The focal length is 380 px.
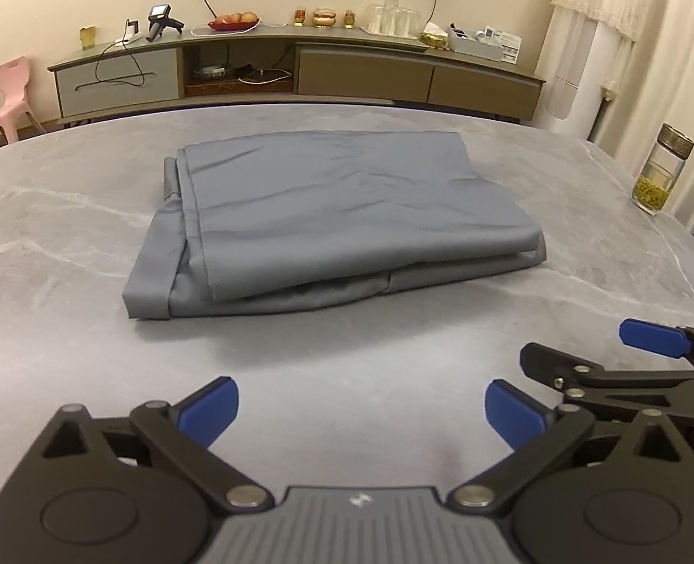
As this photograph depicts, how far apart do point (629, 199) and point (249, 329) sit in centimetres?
63.5

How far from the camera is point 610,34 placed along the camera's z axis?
4.097ft

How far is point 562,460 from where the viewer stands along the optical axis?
69 millimetres

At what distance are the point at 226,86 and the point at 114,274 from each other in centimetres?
143.1

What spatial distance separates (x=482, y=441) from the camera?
0.693 ft

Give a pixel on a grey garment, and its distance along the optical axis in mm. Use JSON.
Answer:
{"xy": [328, 222], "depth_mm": 269}

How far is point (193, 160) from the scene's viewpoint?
34.0 centimetres

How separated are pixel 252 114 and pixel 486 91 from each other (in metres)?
1.424

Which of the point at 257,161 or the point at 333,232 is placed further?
the point at 257,161

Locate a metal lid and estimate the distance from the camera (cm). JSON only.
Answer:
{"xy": [675, 142], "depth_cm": 41.0}

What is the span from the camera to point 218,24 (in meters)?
1.341

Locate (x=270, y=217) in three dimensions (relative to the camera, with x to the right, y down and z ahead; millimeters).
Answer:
(-56, -47, 276)

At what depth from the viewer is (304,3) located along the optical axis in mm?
1455

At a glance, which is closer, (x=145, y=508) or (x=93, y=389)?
(x=145, y=508)

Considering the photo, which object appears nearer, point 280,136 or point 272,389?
point 272,389

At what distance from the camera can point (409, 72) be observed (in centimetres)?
145.6

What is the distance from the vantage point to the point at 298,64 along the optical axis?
137.3 cm

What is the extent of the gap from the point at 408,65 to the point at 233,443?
1626 millimetres

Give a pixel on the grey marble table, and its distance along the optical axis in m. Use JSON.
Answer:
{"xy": [51, 232], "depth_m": 0.315}

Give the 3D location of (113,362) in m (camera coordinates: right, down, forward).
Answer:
(-0.159, 0.053, 0.223)
